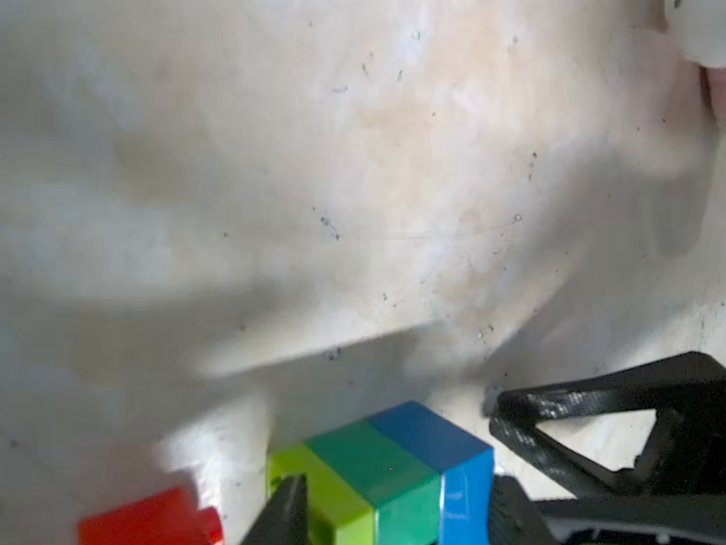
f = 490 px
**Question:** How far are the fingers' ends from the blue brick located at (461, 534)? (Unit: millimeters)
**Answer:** 34 mm.

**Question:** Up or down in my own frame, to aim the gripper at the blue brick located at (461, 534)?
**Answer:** Down.

